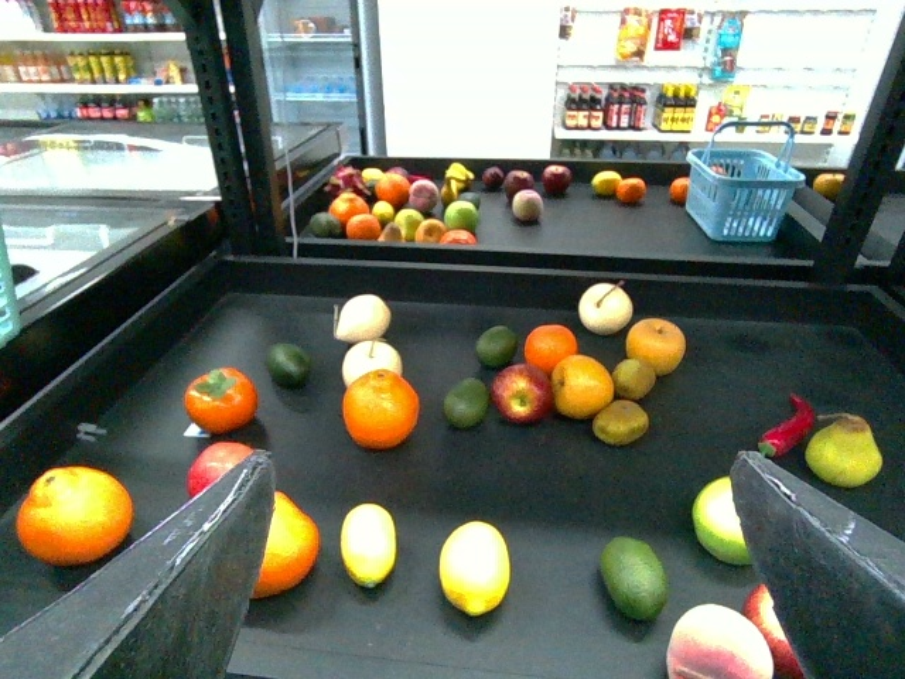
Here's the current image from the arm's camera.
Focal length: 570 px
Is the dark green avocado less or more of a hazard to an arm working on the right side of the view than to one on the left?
more
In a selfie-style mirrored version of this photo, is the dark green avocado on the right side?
no
